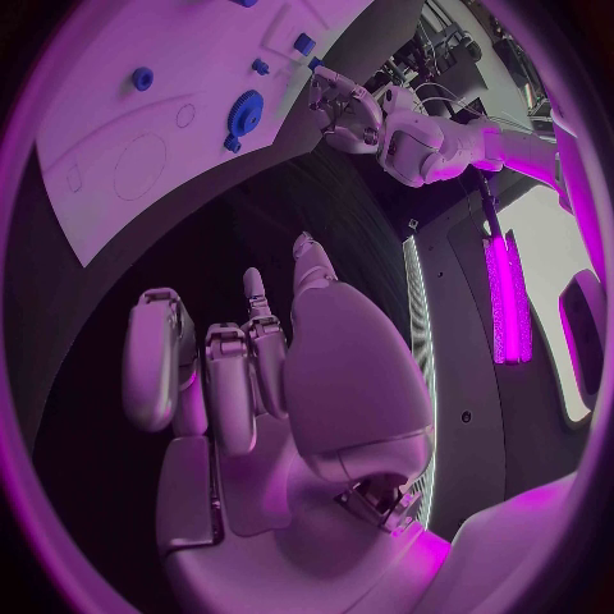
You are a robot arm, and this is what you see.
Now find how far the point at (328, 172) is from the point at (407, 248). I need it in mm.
1736
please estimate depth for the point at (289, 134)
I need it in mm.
372
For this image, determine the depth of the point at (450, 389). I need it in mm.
951
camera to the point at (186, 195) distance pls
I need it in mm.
218
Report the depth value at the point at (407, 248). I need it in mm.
2400
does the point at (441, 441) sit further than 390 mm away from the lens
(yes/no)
yes
